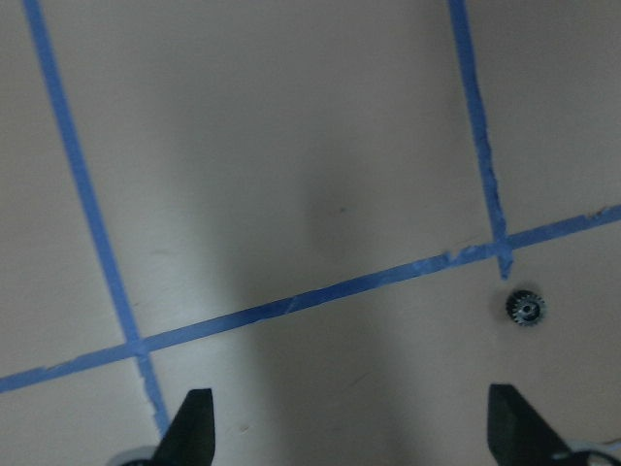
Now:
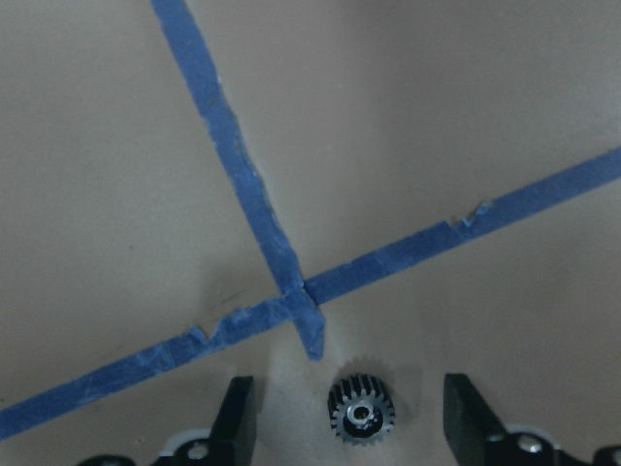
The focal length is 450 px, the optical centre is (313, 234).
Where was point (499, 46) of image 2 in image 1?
out of view
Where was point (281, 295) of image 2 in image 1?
[494, 242]
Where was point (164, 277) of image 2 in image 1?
[437, 224]
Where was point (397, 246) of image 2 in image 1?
[557, 224]
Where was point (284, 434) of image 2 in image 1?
[479, 319]
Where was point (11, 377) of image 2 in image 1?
[348, 265]
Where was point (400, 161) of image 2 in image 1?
[567, 181]
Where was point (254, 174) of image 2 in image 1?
[493, 177]
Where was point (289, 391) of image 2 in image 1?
[487, 295]
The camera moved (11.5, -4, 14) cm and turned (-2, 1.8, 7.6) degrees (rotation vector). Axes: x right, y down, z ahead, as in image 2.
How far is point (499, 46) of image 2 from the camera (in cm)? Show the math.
Match in image 1: out of view, so can't triangulate
Depth ≈ 13.9 cm
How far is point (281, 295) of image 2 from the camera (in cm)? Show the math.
Match in image 1: (494, 242)
Lens distortion: small
With the camera's turn undone = (494, 242) rotated by (2, -1.8, -7.6) degrees = (476, 204)
Disparity in x = 476 − 281 = 195 px
Pixels from centre = 476 − 313 = 163 px
Depth = (focal length × move right − pixels from centre × move ahead) ÷ disparity = (450 × 11.5 − 163 × 14) ÷ 195 = (5175 − 2282) ÷ 195 = 2893 ÷ 195 = 14.8 cm
